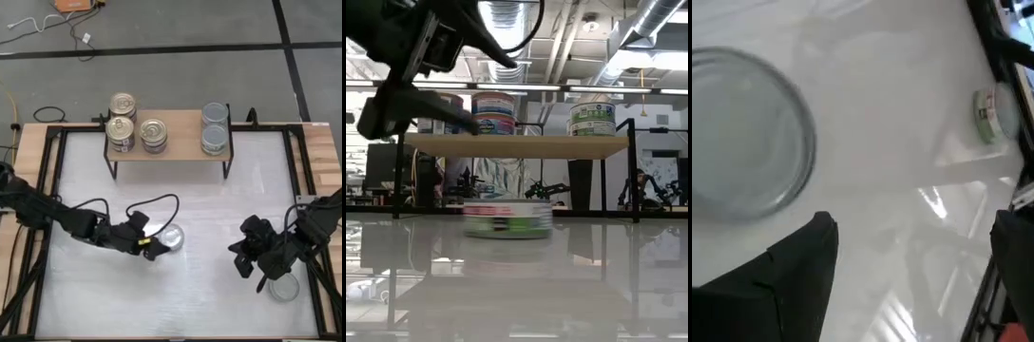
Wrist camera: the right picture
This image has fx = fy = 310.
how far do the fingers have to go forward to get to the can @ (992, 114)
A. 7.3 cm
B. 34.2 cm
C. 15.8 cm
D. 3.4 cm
B.

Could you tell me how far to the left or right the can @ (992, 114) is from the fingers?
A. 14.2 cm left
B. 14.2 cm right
B.

